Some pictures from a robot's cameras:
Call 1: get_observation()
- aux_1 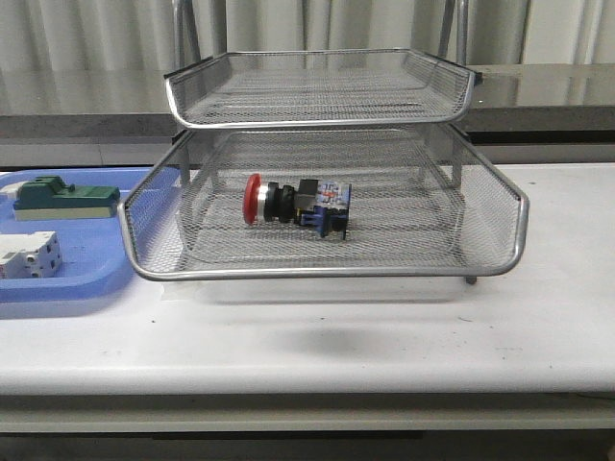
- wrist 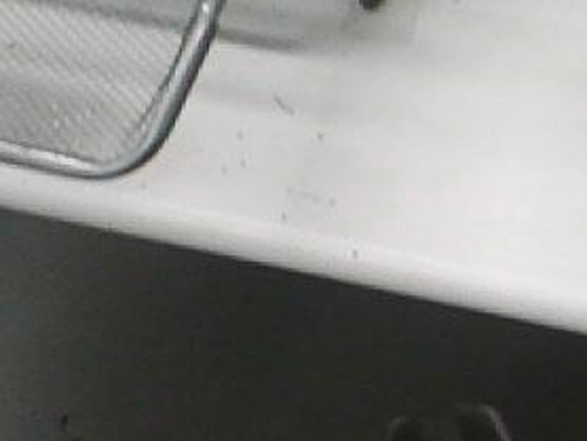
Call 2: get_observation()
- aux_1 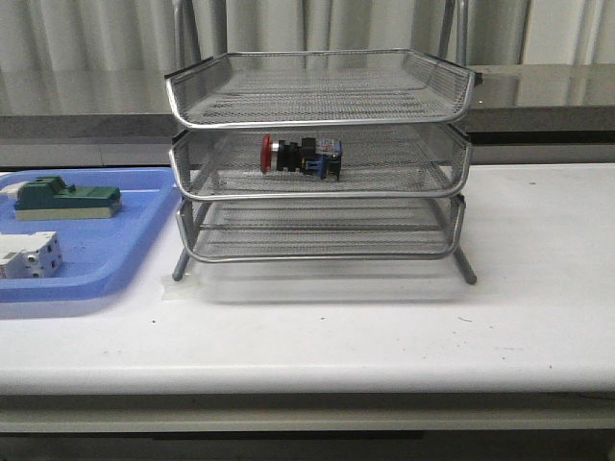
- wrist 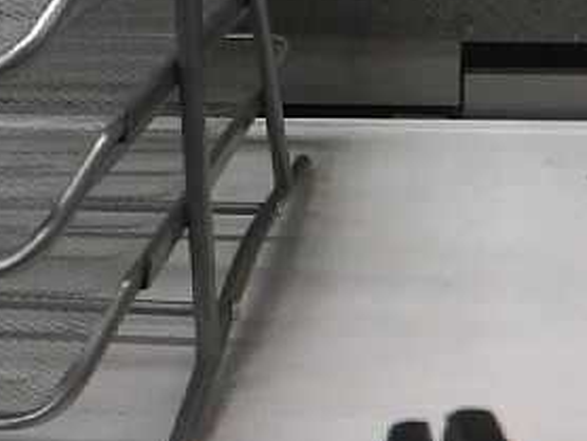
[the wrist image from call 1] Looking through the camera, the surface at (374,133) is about forty-two centimetres away.
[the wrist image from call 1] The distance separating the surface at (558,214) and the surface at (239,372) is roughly eighty-five centimetres.
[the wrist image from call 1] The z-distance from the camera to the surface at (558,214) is forty centimetres.
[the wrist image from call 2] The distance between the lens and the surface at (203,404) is forty-two centimetres.
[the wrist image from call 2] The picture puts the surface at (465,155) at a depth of sixty-four centimetres.
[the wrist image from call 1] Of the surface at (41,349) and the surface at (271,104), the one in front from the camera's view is the surface at (271,104).
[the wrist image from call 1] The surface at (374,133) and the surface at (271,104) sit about five centimetres from each other.
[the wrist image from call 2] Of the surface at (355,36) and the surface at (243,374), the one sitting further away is the surface at (355,36).
